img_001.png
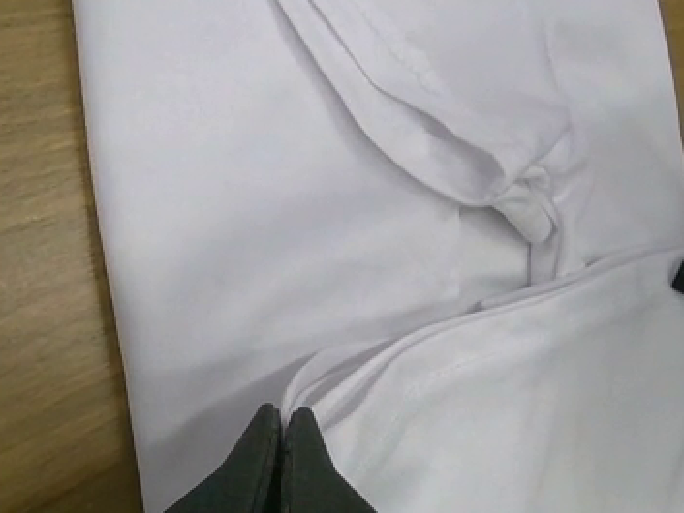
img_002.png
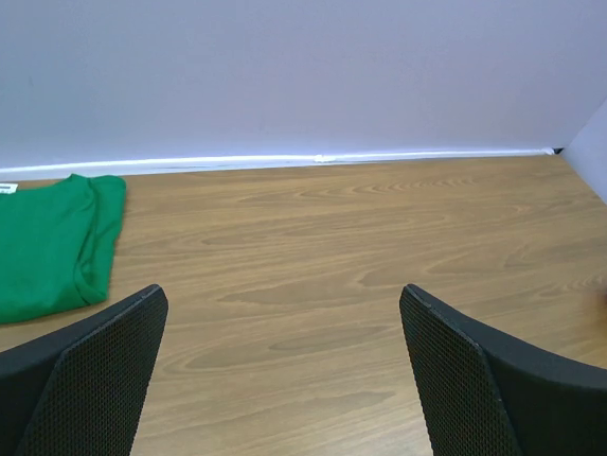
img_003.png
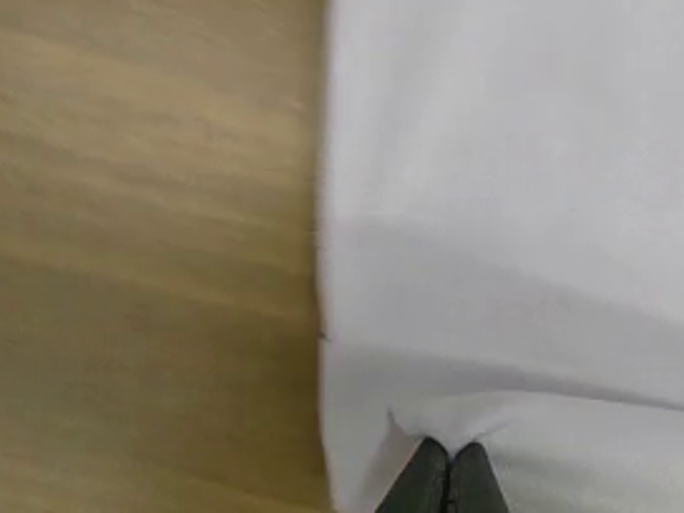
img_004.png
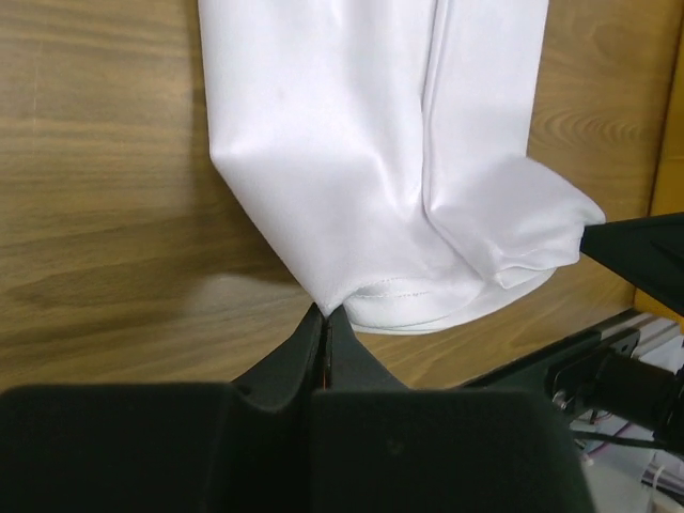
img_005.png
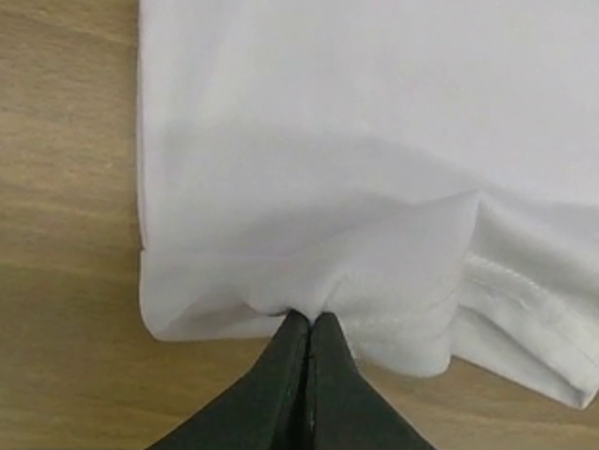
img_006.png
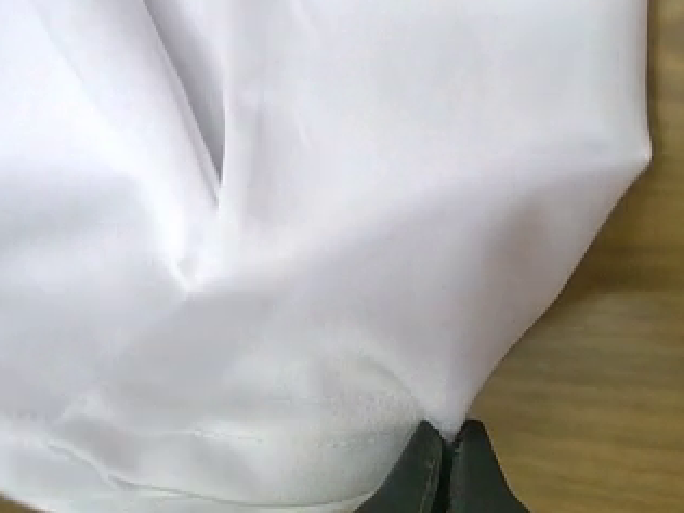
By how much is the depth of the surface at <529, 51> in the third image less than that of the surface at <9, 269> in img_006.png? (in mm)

34 millimetres

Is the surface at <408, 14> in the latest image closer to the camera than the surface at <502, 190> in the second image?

yes

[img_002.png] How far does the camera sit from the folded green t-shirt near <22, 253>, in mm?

463 millimetres

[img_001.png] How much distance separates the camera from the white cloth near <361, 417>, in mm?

188 millimetres

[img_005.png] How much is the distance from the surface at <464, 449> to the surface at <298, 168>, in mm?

106 millimetres

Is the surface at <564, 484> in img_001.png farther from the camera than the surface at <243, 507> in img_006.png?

yes

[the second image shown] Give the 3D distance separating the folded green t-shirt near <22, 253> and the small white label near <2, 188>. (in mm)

134 millimetres

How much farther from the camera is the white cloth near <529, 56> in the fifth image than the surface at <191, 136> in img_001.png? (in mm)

40 millimetres

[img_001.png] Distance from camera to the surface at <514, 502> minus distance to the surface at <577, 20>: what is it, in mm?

-62 millimetres

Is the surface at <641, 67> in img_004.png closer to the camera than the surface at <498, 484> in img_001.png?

no

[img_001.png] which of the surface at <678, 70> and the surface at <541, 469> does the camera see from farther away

the surface at <678, 70>

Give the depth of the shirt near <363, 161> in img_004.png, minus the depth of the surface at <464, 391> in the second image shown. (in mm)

107 millimetres

